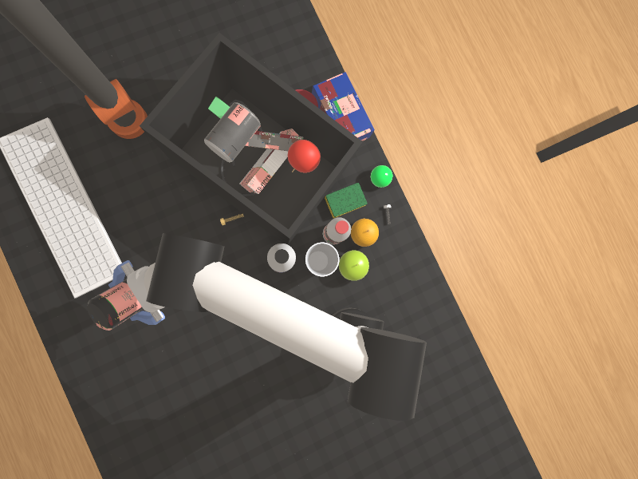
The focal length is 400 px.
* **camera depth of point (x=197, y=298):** 63.7 cm
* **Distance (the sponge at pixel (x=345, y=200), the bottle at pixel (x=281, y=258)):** 28.6 cm
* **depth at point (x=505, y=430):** 106.0 cm
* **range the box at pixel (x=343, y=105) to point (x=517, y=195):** 145.1 cm
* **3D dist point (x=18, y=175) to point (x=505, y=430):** 138.6 cm
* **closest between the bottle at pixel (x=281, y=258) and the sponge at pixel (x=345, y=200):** The bottle
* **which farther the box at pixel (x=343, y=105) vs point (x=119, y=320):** The box at pixel (x=343, y=105)
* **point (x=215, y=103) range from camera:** 93.3 cm
